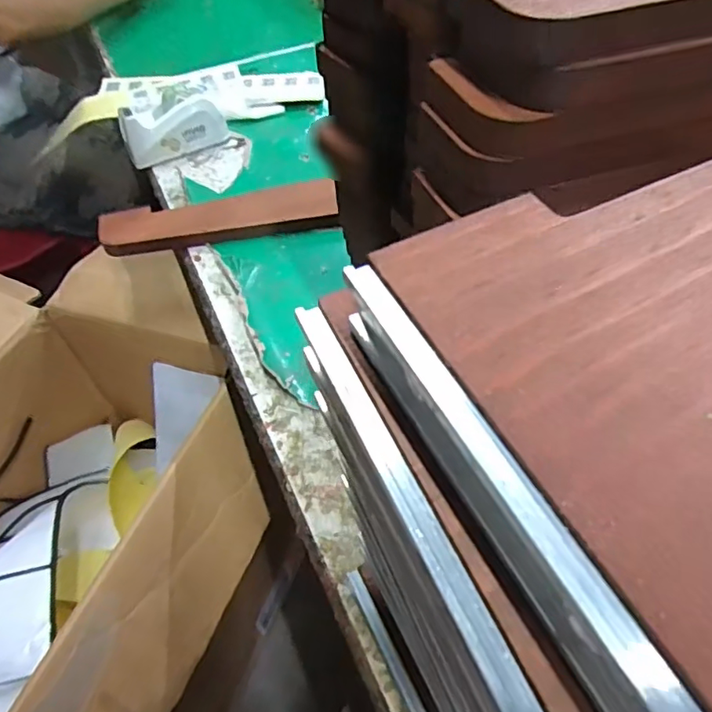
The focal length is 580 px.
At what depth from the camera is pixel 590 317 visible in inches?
3.33

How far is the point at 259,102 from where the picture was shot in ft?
2.457

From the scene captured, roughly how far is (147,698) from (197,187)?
0.500 m

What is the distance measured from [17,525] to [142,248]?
1.114ft

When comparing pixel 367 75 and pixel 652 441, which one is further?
pixel 367 75

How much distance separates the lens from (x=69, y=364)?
0.731m

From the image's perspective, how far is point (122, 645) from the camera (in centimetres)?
46.7

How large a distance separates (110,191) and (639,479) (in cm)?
106.6

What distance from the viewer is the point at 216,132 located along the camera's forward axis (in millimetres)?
697

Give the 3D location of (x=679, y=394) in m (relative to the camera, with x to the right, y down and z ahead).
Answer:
(0.043, 0.005, 0.076)

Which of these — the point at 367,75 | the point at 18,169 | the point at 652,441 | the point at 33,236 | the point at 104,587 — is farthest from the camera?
the point at 33,236

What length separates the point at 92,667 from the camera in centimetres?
44.9

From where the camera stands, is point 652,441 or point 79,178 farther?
point 79,178

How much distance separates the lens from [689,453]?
71 millimetres

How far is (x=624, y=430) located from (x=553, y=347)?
0.049 ft

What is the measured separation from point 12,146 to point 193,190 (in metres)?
0.488

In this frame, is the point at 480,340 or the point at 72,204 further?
the point at 72,204

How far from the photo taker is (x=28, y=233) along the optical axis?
3.381 ft

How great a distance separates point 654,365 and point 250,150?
68.8cm

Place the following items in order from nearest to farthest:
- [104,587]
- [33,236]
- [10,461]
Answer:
[104,587]
[10,461]
[33,236]

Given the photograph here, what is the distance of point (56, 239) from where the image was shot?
105.3 centimetres

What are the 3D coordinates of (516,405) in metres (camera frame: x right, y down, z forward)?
(0.021, 0.006, 0.076)

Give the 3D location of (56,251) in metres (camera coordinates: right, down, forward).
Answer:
(-0.542, -0.190, 1.051)
